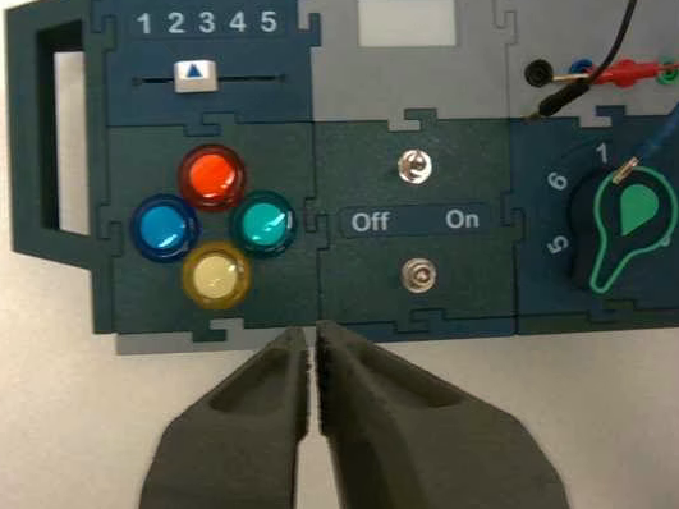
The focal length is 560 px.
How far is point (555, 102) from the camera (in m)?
0.25
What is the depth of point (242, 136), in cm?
27.3
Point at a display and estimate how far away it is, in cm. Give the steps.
Position in the image: (405, 22)
Edges: (358, 22), (455, 22)
Span in the image = 455 - 358 = 97 px
Actual span: about 5.0 cm
Distance = focal length * actual span / span in the image = 560 * 5.0 / 97 = 28.9 cm
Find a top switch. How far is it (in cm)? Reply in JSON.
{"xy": [414, 168], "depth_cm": 27.7}
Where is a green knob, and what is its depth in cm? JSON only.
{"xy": [632, 227], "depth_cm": 26.2}
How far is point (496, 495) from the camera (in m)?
0.07
